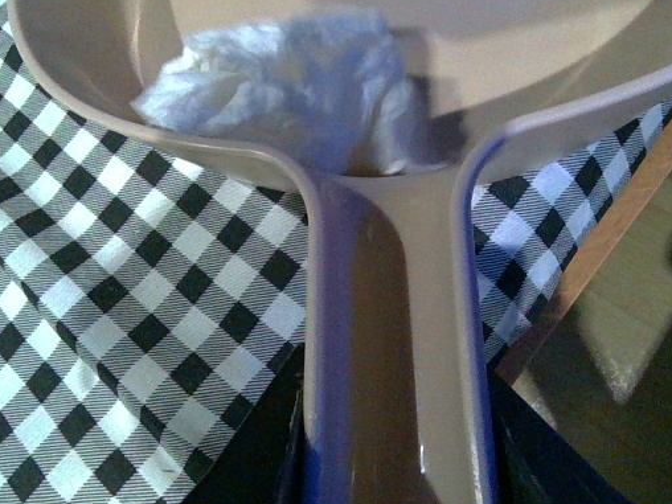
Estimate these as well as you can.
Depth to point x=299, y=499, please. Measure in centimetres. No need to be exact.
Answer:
8 cm, roughly.
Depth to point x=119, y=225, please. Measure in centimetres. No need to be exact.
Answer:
18 cm, roughly.
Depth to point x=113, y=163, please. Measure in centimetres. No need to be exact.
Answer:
19 cm, roughly.
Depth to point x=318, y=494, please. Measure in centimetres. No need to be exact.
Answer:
7 cm, roughly.
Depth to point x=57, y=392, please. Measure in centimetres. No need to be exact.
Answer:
17 cm, roughly.
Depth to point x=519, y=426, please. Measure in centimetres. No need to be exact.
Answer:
8 cm, roughly.
